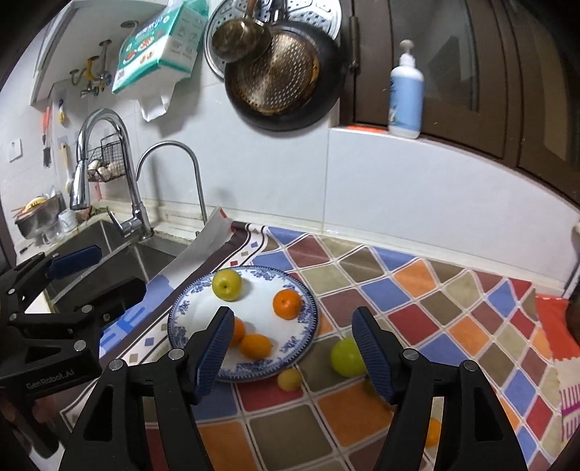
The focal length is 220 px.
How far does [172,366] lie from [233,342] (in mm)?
204

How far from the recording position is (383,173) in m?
0.35

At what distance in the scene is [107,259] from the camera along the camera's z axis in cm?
45.5

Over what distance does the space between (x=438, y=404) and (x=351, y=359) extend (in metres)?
0.14

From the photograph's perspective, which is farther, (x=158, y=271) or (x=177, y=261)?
(x=158, y=271)

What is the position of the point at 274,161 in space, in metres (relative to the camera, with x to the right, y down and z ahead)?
(-0.035, -0.170, 0.411)

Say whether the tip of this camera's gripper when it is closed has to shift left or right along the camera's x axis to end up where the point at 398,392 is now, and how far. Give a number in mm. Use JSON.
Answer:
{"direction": "right", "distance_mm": 35}

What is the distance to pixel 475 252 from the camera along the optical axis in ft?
1.11

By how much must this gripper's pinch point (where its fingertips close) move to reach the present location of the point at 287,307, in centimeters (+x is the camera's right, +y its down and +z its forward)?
(-0.8, 4.2, 16.3)

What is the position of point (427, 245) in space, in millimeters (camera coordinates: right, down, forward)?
(261, -7, 377)

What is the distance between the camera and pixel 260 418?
0.608 feet

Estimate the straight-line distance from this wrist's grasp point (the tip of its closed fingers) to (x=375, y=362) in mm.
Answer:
60

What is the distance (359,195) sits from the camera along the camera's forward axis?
1.266 feet

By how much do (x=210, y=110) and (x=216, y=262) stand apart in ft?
1.08

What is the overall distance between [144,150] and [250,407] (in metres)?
0.70

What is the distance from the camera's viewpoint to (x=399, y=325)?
0.29 meters

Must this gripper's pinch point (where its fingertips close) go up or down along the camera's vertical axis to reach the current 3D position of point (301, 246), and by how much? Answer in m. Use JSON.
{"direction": "up", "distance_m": 0.042}

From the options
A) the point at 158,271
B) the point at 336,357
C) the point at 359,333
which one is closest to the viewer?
the point at 359,333

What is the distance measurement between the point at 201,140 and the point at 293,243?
31.9 centimetres

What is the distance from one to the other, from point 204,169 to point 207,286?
0.29 m

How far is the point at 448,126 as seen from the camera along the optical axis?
0.30 m

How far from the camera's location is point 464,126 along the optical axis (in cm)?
28.9

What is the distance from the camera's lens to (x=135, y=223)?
50.0cm

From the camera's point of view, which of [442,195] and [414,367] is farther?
[442,195]

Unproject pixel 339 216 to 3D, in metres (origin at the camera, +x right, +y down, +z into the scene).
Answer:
(0.090, -0.063, 0.421)

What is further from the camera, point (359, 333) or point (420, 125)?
point (420, 125)

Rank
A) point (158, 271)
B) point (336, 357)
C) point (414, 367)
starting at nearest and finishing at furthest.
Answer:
point (414, 367), point (336, 357), point (158, 271)
